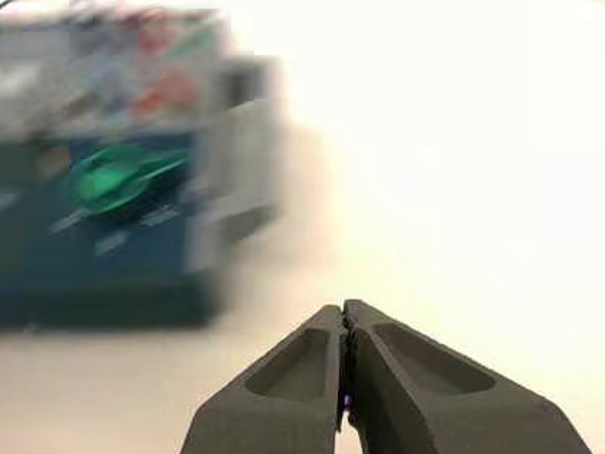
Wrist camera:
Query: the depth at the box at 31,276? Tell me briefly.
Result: Roughly 14 in.
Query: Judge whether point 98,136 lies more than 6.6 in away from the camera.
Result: Yes.
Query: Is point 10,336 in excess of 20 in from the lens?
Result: No.
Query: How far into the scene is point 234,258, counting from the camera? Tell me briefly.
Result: Roughly 17 in from the viewpoint.
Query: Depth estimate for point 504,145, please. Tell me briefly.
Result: Roughly 19 in.
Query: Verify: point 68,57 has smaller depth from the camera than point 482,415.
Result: No.
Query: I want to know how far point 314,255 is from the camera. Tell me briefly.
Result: 17 in from the camera.
